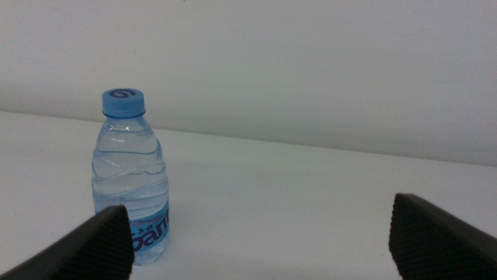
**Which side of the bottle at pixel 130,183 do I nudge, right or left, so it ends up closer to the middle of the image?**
Left

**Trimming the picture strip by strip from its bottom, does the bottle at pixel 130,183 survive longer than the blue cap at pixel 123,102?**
No

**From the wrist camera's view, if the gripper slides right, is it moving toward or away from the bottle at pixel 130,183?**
Away from

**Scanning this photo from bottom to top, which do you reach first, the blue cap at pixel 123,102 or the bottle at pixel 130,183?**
The bottle

